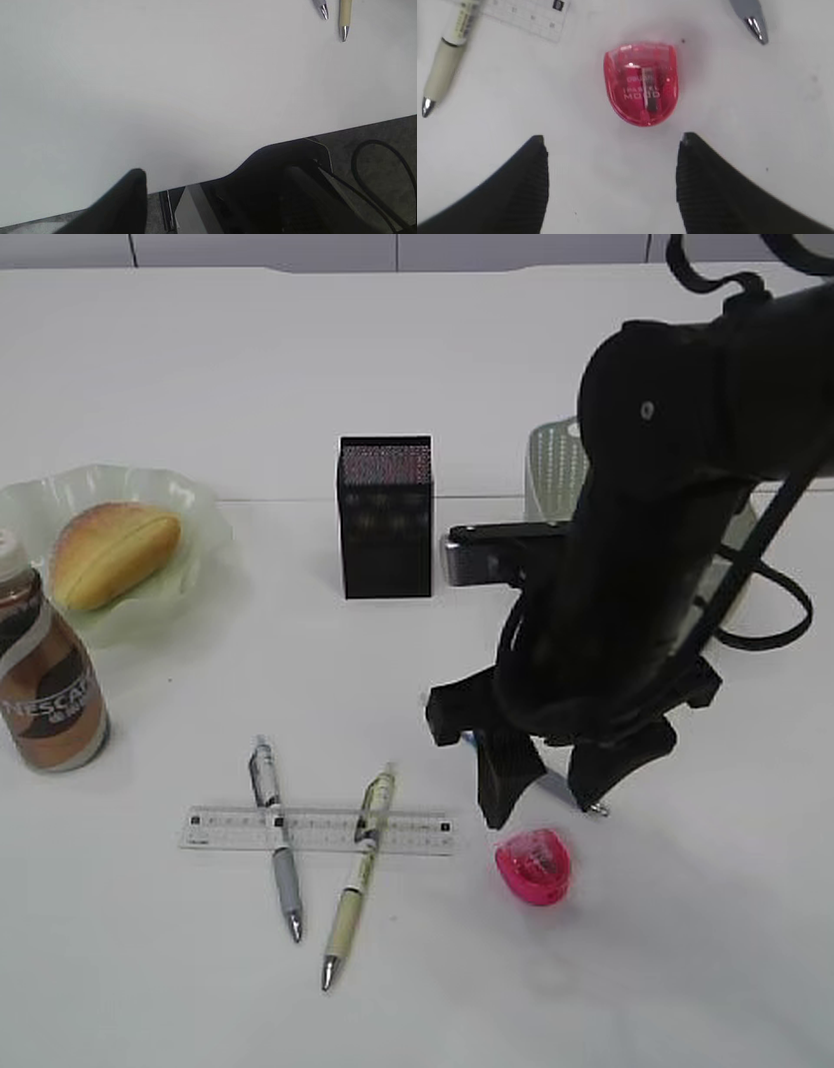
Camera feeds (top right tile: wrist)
<question>Find the distance between the pink sharpener at (642, 83) and the camera. A rough figure will do.</question>
<answer>170 mm from the camera.</answer>
<question>Which way should the end effector shift to line up with the pink sharpener at (642, 83), left or right?</question>
<answer>Looks like right.</answer>
